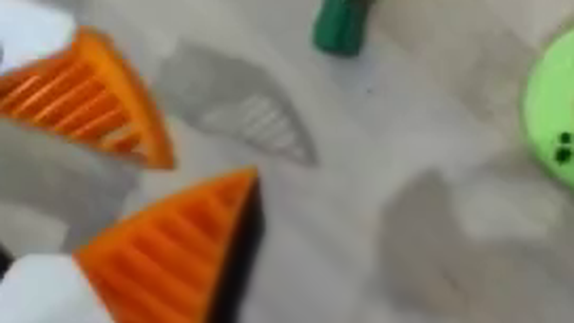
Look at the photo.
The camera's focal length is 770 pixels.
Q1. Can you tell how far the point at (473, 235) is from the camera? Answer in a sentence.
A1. The distance between the lens and the point at (473, 235) is 40.5 centimetres.

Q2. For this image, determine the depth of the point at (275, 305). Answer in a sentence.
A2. Seen from the camera, the point at (275, 305) lies at a depth of 44.2 centimetres.

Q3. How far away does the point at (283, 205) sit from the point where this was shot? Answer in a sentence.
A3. Relative to the camera, the point at (283, 205) sits at a depth of 43.8 centimetres.

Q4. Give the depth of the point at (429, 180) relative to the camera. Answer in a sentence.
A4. The point at (429, 180) appears at a camera distance of 41.1 centimetres.

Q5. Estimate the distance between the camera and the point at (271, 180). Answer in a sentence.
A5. Seen from the camera, the point at (271, 180) lies at a depth of 44.0 centimetres.

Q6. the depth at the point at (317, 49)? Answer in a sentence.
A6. Along the camera's viewing axis, the point at (317, 49) is 40.4 centimetres out.

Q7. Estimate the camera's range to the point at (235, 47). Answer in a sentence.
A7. The depth of the point at (235, 47) is 44.3 centimetres.

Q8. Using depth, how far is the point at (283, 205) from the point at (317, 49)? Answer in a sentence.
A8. Measured in 3D, the distance from the point at (283, 205) to the point at (317, 49) is 9.2 centimetres.

